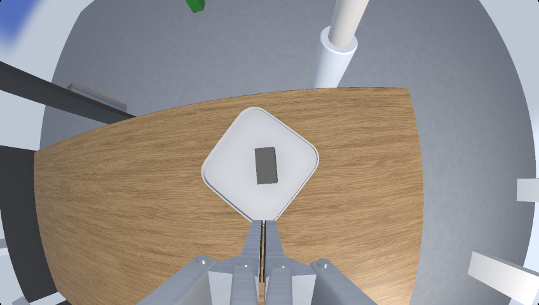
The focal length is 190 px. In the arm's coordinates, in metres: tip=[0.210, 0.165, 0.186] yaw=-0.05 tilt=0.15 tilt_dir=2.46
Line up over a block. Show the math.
Block: pixel (266, 165)
Spot straight below the gripper: (281, 193)
Gap right in the picture ≈ -0.026 m
Gap up in the picture ≈ 0.051 m
Picture right, in the arm's axes = (cos(yaw), sin(yaw)) = (cos(-0.05), sin(-0.05)) = (0.999, -0.050)
Picture up, in the arm's axes = (-sin(yaw), cos(yaw)) = (0.050, 0.999)
Move = gap right * picture right + gap up * picture up = -0.026 * (0.999, -0.050) + 0.051 * (0.050, 0.999) = (-0.023, 0.052) m
New position = tip + move = (0.210, 0.165) + (-0.023, 0.052) = (0.187, 0.217) m
Distance to move = sqrt((-0.023)^2 + 0.052^2) = 0.057 m
Lined up before moving (within 0.02 m)? 0.057 >= 0.02, so no
